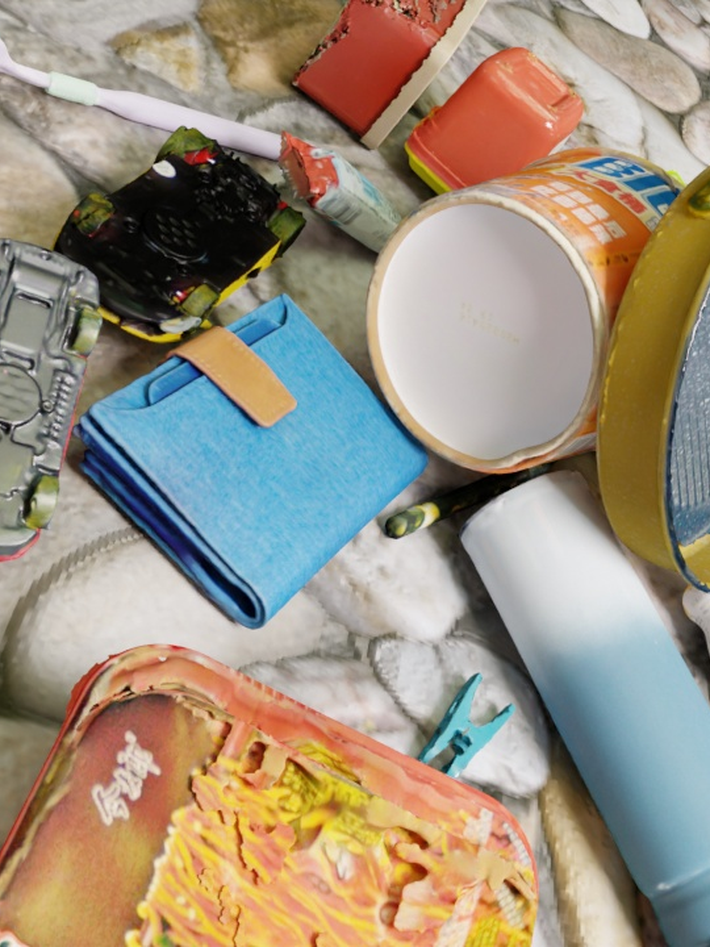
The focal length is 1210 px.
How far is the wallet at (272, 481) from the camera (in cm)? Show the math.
Edges: (160, 364), (339, 550)
True size parallel to the image plane ~ 10.7 cm
Apparent size = sqrt((339 - 160)**2 + (550 - 364)**2) = 258 px
Distance from the camera = focal length * true size / apparent size = 1210 * 10.7 / 258 = 50.2 cm
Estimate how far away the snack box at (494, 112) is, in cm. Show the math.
Edges: (431, 189), (554, 71)
True size parallel to the image plane ~ 10.0 cm
Apparent size = sqrt((554 - 431)**2 + (189 - 71)**2) = 170 px
Distance from the camera = focal length * true size / apparent size = 1210 * 10.0 / 170 = 71.2 cm
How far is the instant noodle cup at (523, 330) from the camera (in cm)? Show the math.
Edges: (523, 170), (523, 471)
True size parallel to the image plane ~ 13.8 cm
Apparent size = 471 - 170 = 301 px
Distance from the camera = focal length * true size / apparent size = 1210 * 13.8 / 301 = 55.5 cm
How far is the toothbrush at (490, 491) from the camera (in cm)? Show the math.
Edges: (382, 531), (571, 460)
True size parallel to the image plane ~ 10.1 cm
Apparent size = sqrt((571 - 382)**2 + (531 - 460)**2) = 202 px
Distance from the camera = focal length * true size / apparent size = 1210 * 10.1 / 202 = 60.5 cm
